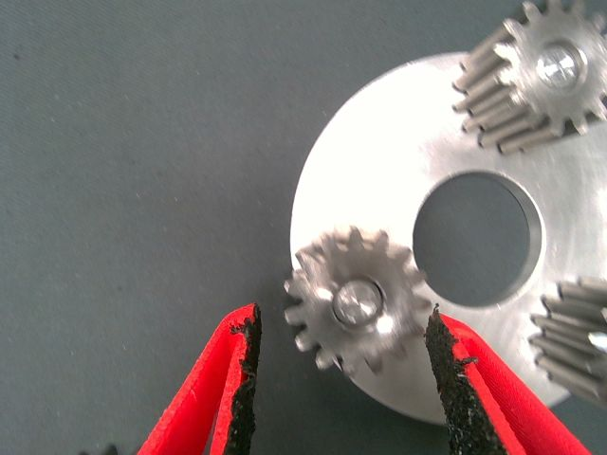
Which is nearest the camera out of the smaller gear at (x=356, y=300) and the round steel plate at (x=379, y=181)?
The smaller gear
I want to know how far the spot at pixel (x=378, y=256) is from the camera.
10.4 centimeters
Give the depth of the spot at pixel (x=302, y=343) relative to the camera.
10.2 centimeters
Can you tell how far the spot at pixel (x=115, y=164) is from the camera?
13.2 centimeters
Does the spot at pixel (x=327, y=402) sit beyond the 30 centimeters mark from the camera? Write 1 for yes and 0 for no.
0
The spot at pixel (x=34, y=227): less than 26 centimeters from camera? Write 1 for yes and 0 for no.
1
